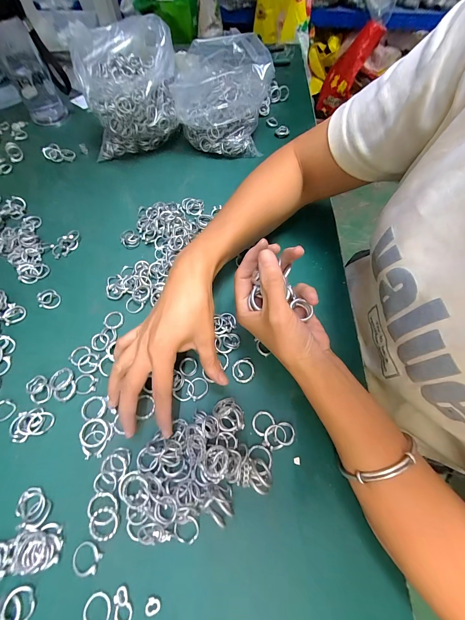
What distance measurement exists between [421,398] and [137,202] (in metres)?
0.427

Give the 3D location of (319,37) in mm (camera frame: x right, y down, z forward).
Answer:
(454, -1417, 1351)

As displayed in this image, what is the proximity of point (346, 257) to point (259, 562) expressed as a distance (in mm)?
1340

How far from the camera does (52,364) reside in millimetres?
283

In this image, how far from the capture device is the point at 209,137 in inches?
16.91

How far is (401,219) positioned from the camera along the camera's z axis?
21.4 centimetres

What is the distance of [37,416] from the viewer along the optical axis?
10.18 inches

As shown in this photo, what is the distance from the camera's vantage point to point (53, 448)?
25.0 centimetres

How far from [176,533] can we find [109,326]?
21.4 cm

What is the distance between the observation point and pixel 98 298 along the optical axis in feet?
1.079

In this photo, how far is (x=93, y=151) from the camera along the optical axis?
0.456 metres

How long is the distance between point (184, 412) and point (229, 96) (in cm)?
47.5

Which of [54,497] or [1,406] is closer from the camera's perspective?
[54,497]

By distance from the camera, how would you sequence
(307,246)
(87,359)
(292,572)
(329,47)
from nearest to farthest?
(292,572), (87,359), (307,246), (329,47)

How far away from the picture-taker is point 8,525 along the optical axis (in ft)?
0.717

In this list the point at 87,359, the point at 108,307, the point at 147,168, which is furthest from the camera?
the point at 147,168

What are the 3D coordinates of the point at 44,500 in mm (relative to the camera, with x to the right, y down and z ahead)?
(-166, 168, 229)

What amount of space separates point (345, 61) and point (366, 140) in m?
1.673

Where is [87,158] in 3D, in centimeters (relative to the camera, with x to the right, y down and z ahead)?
(-25.3, -26.5, 45.4)

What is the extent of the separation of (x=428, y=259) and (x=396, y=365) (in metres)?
0.093

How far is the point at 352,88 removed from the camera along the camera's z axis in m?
1.371
